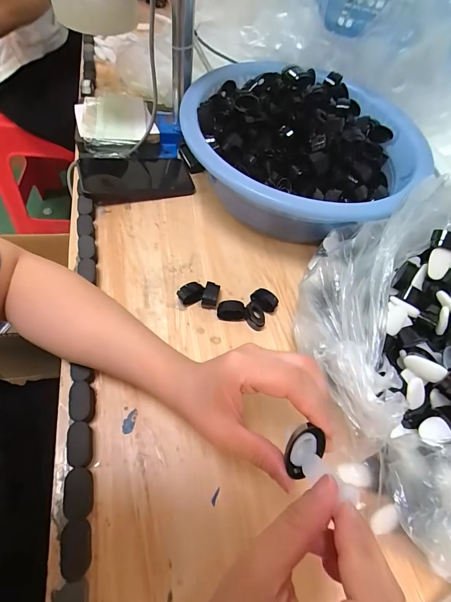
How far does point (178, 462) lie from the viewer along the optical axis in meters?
0.292

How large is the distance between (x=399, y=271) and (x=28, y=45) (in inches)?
32.60

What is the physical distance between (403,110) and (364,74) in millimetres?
134

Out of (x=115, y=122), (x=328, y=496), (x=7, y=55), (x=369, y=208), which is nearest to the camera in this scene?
(x=328, y=496)

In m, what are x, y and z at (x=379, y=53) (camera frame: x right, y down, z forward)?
(0.264, -0.423, 0.534)

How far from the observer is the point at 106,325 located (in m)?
0.277

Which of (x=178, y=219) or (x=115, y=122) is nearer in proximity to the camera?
(x=178, y=219)

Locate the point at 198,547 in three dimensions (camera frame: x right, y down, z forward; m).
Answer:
(-0.023, 0.206, 0.261)

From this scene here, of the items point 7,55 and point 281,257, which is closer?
point 281,257

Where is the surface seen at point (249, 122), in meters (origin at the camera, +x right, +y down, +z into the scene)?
(0.037, -0.273, 0.478)

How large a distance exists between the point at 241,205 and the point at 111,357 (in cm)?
26.0

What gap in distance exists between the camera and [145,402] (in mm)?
315

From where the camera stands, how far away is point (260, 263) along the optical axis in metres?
0.444

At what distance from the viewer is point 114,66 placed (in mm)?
653

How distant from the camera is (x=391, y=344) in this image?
33.7cm

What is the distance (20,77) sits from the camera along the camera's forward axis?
74.0 centimetres

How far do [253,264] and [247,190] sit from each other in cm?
11.2

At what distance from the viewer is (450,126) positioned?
497mm

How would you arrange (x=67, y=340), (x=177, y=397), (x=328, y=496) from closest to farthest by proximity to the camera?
(x=328, y=496), (x=177, y=397), (x=67, y=340)

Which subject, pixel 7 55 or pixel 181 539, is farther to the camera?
pixel 7 55

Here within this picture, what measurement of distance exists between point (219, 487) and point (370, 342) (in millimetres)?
187

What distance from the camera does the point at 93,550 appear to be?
252 millimetres

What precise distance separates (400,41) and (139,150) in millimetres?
437
